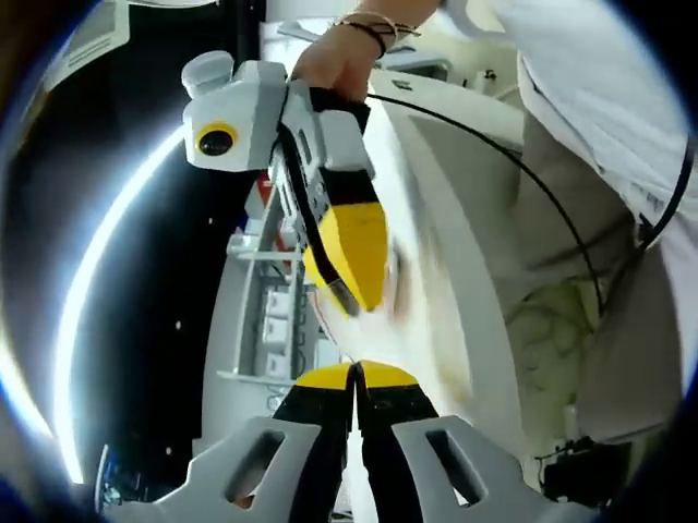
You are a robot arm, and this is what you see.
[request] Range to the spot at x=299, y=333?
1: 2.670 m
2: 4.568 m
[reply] 1
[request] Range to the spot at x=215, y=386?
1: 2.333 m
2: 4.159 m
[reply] 1
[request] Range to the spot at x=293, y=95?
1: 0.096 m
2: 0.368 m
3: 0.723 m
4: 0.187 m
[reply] 1
